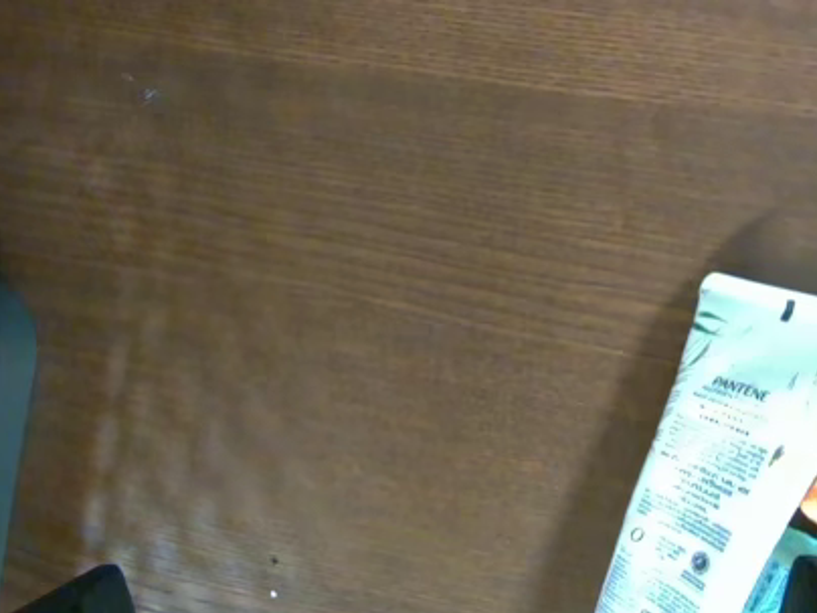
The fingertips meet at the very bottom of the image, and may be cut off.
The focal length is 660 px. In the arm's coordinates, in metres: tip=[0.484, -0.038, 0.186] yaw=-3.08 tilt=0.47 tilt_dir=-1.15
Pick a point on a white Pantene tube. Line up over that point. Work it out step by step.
White Pantene tube: at (787, 357)
Where the gripper would land: (537, 436)
Error right in the picture ≈ 0.089 m
Error up in the picture ≈ 0.036 m
Picture right, in the arm's axes = (cos(yaw), sin(yaw)) = (cos(-3.08), sin(-3.08)) = (-0.998, -0.062)
Picture up, in the arm's axes = (-sin(yaw), cos(yaw)) = (0.062, -0.998)
Move = error right * picture right + error up * picture up = 0.089 * (-0.998, -0.062) + 0.036 * (0.062, -0.998) = (-0.087, -0.041) m
Goal = tip + move = (0.484, -0.038) + (-0.087, -0.041) = (0.397, -0.079) m
Length of the move = sqrt((-0.087)^2 + (-0.041)^2) = 0.096 m
Already lined up (within 0.02 m)? 0.096 >= 0.02, so no
